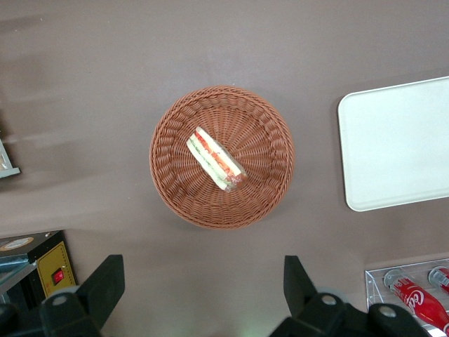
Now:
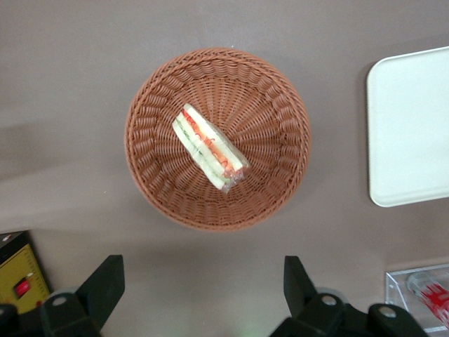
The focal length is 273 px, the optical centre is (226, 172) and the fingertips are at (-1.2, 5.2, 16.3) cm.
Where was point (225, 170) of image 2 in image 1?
[228, 175]
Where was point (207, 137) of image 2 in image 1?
[214, 152]
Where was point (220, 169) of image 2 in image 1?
[224, 174]
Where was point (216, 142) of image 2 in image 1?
[221, 155]
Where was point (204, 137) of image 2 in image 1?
[211, 151]
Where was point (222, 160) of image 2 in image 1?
[225, 168]
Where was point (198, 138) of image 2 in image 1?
[207, 152]
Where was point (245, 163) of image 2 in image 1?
[243, 171]
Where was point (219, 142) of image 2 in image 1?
[223, 155]
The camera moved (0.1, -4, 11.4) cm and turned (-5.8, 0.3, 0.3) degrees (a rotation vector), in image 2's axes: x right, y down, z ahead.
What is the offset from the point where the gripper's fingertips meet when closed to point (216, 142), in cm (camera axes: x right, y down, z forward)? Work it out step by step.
Same point in image 1: (221, 155)
Lens distortion: small
With the camera's turn undone = (221, 155) rotated by (5.8, -0.3, -0.3) degrees = (219, 127)
Shift in y = 127 − 142 = -15 px
Pixels from centre = 127 − 172 = -45 px
Depth = (focal length × move down − pixels from centre × move ahead) ÷ shift = (273 × (-4) − (-45) × 11.4) ÷ (-15) = (-1092 − (-513)) ÷ (-15) = -579 ÷ (-15) = 38.6 cm
Right of the camera = (x − centre x) × depth ÷ focal length = (216 − 226) × 38.6 ÷ 273 = -1.4 cm
Down from the camera = (y − centre y) × depth ÷ focal length = (142 − 172) × 38.6 ÷ 273 = -4.2 cm
Offset = (right, down, depth) − fingertips = (-1.4, -4.2, 38.6) − (-1.2, 5.2, 16.3) = (-0.2, -9.4, 22.3) cm
If I closed now, would that point be between the fingertips? no
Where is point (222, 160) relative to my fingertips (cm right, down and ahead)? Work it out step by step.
Same point in image 1: (225, 168)
Lens distortion: small
With the camera's turn undone = (225, 168) rotated by (5.8, -0.3, -0.3) degrees = (223, 140)
Shift in y = 140 − 160 = -20 px
Pixels from centre = 140 − 172 = -32 px
Depth = (focal length × move down − pixels from centre × move ahead) ÷ shift = (273 × (-4) − (-32) × 11.4) ÷ (-20) = (-1092 − (-364.8)) ÷ (-20) = -727.2 ÷ (-20) = 36.4 cm
Right of the camera = (x − centre x) × depth ÷ focal length = (222 − 226) × 36.4 ÷ 273 = -0.5 cm
Down from the camera = (y − centre y) × depth ÷ focal length = (160 − 172) × 36.4 ÷ 273 = -1.6 cm
Offset = (right, down, depth) − fingertips = (-0.5, -1.6, 36.4) − (-1.2, 5.2, 16.3) = (0.7, -6.8, 20.1) cm
If I closed now, would that point be between the fingertips? no
